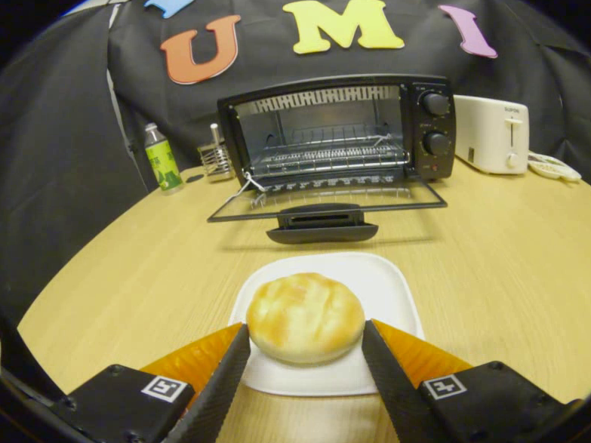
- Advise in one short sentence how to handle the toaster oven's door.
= Hold it by the handle and lift it gently to close it.
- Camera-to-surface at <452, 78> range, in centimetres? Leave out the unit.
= 49.4
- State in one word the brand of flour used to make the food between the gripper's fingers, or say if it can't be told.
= Unknown
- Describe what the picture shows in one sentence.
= A gripper with orange and black fingers is around a bread-like item on a white plate, with an open black toaster oven and a white toaster behind it on a wooden table.
